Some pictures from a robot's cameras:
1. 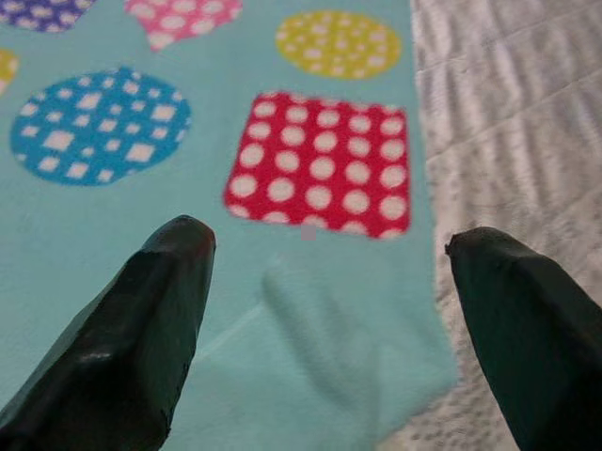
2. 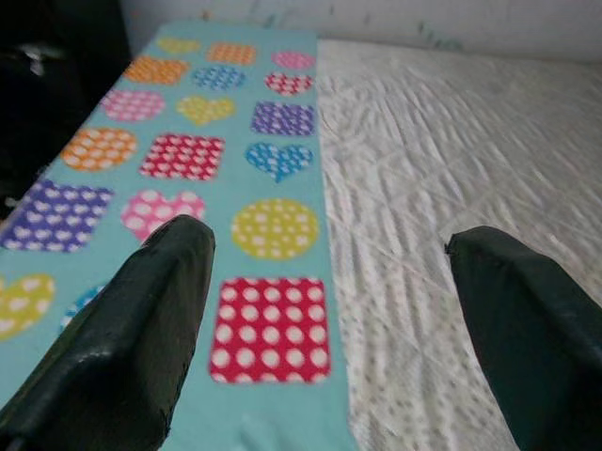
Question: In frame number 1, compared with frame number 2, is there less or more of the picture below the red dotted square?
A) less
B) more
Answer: B) more

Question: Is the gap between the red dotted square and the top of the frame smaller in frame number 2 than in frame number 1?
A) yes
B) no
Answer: B) no

